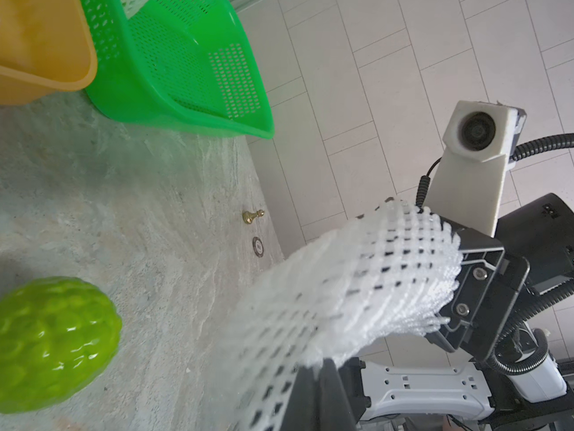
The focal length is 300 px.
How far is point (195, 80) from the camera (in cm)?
52.8
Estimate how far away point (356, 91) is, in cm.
69.1
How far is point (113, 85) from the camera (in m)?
0.286
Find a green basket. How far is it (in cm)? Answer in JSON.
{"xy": [177, 78], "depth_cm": 47.7}
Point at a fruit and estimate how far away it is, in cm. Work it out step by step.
Pixel: (41, 341)
Edge pixels: (5, 295), (71, 394)
Apparent size = √((71 − 5)² + (394 − 295)²) = 119 px
True size ≈ 6.8 cm
Depth = focal length × true size ÷ apparent size = 300 × 6.8 ÷ 119 = 17.1 cm
